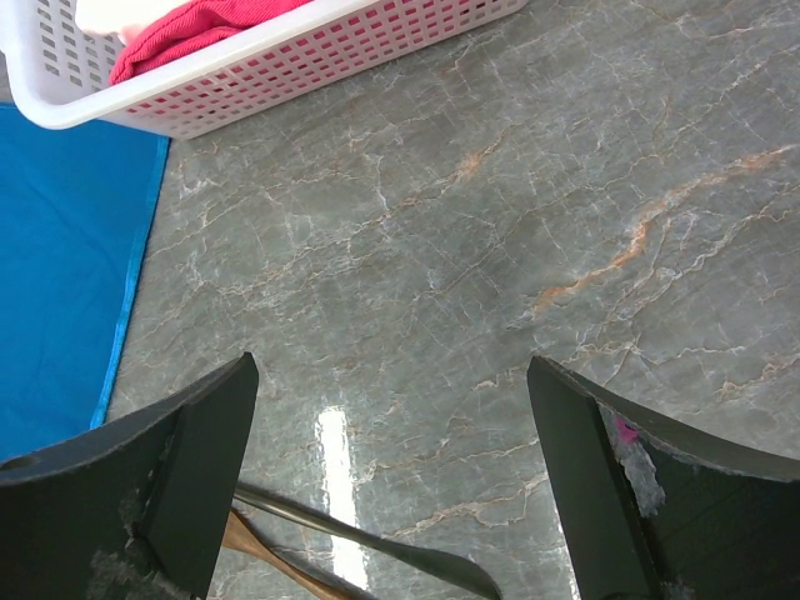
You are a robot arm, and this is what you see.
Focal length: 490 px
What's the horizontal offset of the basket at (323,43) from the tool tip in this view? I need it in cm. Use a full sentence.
Compared with the fingertips, the basket at (323,43) sits off to the side by 4.0 cm to the left.
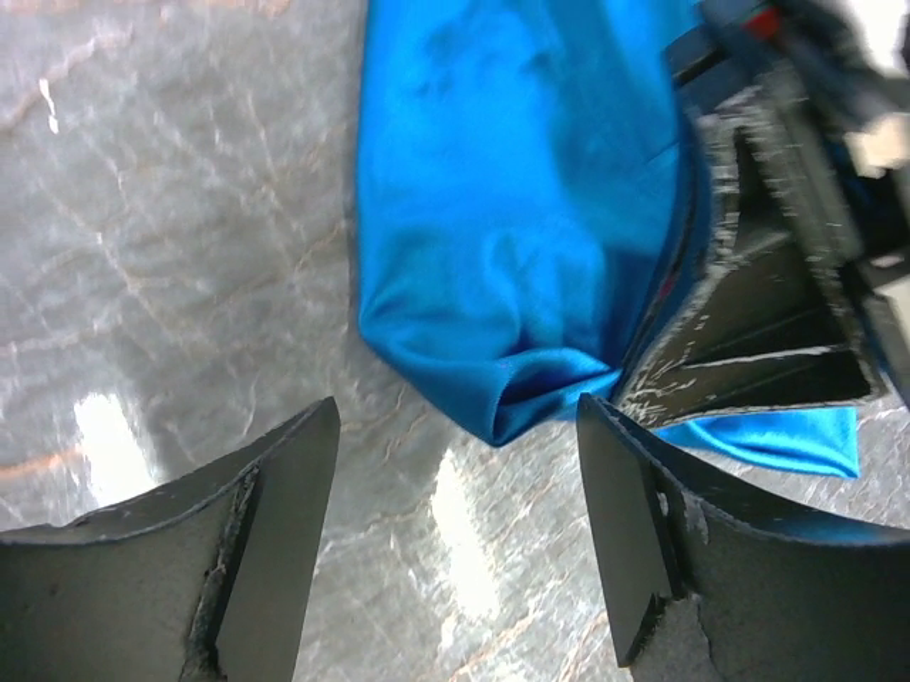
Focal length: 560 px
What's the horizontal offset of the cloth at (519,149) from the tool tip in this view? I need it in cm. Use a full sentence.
Compared with the fingertips, the cloth at (519,149) sits off to the side by 2.2 cm to the right.
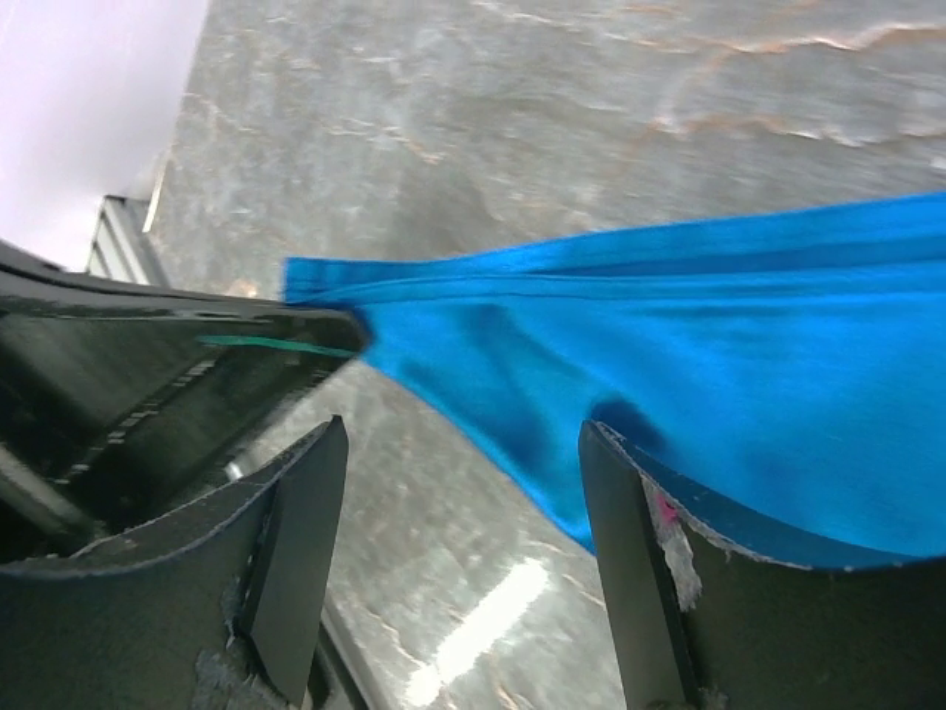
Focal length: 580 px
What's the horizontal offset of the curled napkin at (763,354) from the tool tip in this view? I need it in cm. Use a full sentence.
Compared with the fingertips, the curled napkin at (763,354) sits off to the side by 7.3 cm to the right.
